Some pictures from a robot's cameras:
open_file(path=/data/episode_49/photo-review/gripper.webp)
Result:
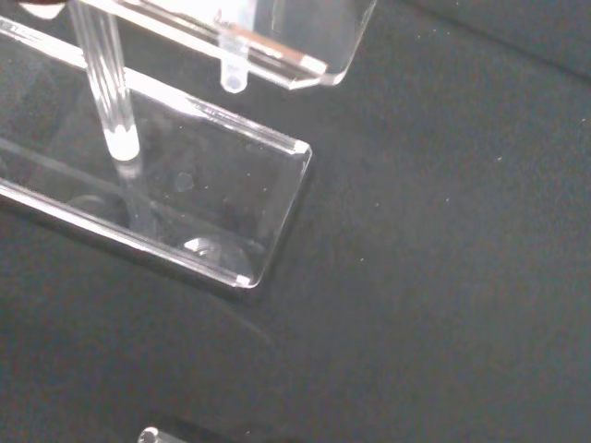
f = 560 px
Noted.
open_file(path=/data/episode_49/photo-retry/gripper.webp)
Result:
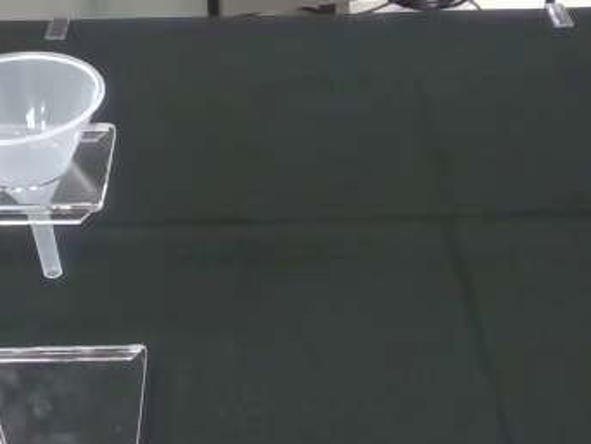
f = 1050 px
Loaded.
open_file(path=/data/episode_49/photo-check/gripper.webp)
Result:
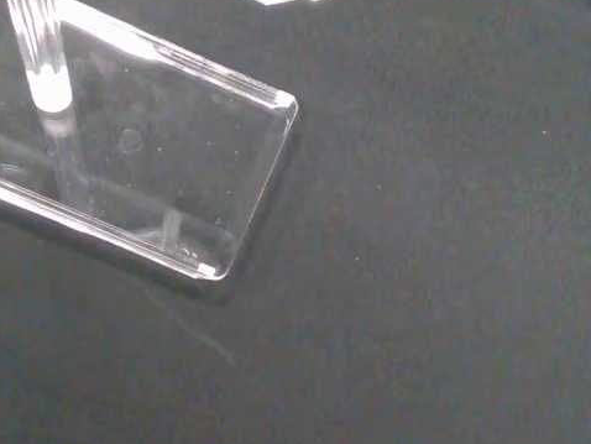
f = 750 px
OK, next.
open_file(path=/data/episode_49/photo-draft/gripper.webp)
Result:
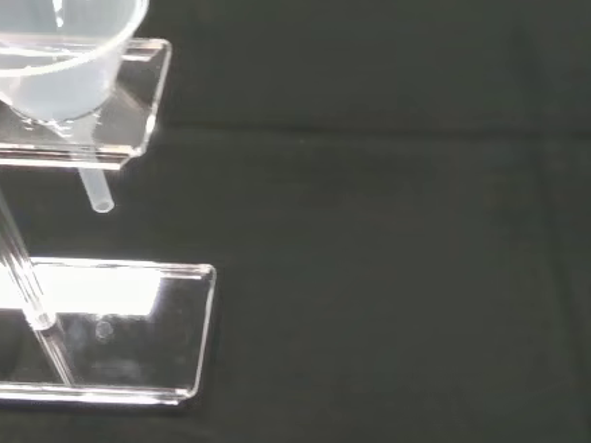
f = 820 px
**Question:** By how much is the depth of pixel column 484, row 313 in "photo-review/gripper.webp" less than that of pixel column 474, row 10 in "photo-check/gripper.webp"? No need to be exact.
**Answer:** 6 centimetres

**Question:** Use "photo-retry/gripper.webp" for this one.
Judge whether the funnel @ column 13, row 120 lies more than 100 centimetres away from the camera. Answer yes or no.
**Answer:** No

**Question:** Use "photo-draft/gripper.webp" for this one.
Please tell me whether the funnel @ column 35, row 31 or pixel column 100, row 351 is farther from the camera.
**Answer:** Pixel column 100, row 351

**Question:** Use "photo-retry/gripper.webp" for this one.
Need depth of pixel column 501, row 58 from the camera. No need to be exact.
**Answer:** Around 101 centimetres

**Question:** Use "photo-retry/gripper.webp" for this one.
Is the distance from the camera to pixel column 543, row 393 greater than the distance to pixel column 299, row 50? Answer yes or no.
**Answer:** No

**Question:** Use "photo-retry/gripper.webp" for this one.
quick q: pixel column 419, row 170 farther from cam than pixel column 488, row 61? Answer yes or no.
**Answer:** No

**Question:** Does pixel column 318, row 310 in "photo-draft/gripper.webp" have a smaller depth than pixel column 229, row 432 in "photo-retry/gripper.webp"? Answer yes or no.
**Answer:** Yes

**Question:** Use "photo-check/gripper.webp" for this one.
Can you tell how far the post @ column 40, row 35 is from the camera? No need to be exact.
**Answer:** Around 28 centimetres

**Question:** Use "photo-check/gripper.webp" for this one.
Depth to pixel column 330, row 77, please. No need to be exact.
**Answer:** Around 37 centimetres

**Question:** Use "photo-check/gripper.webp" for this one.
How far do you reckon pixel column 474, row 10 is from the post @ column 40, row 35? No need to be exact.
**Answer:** Around 22 centimetres

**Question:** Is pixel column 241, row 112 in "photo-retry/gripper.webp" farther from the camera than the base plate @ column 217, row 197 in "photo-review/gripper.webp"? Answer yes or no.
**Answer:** Yes

